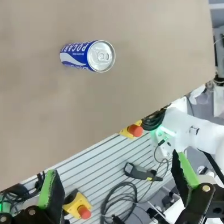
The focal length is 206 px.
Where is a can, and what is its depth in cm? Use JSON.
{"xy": [88, 56], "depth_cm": 30.8}
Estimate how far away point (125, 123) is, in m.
0.556
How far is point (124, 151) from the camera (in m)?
0.751
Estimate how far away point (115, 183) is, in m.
0.773
